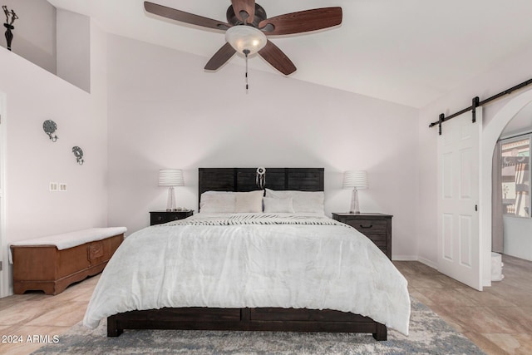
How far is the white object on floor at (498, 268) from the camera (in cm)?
347.7
